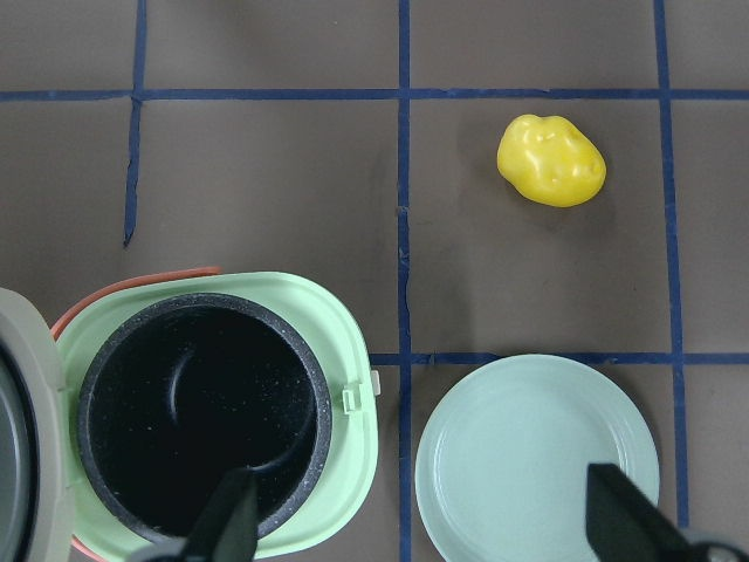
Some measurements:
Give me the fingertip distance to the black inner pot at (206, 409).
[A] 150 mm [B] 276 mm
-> B
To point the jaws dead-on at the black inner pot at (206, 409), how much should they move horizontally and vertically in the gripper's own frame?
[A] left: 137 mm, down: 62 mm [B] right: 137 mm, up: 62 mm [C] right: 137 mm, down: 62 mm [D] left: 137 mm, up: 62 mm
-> A
